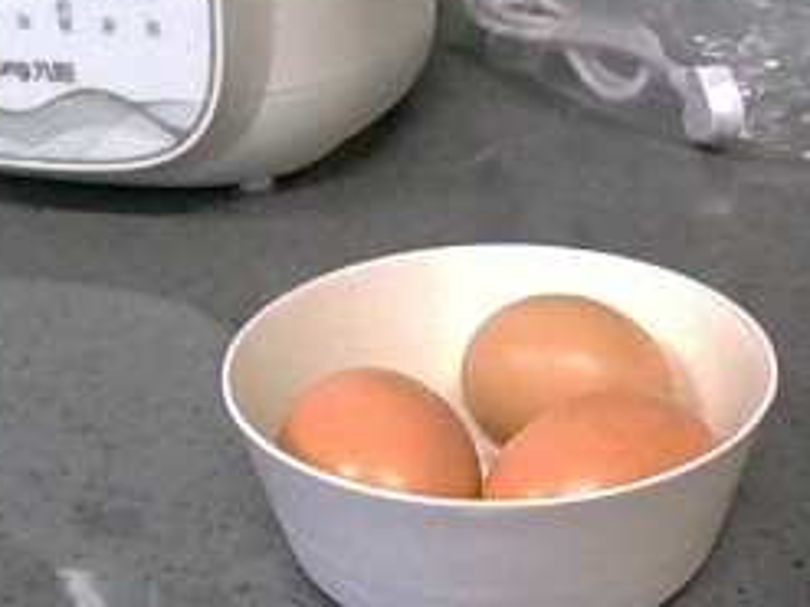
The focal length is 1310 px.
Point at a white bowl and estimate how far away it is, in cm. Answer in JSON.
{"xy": [460, 572], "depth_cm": 25.1}
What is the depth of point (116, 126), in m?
0.451
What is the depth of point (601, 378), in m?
0.300
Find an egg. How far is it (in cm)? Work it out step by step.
Location: (372, 424)
Opposite edges: (298, 400), (476, 459)
Size in pixels = √((476 − 298)² + (459 − 400)²) = 188 px
Real size ≈ 4.0 cm
Distance = focal length × real size / size in pixels = 1310 × 4.0 / 188 = 27.9 cm
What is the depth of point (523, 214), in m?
0.501
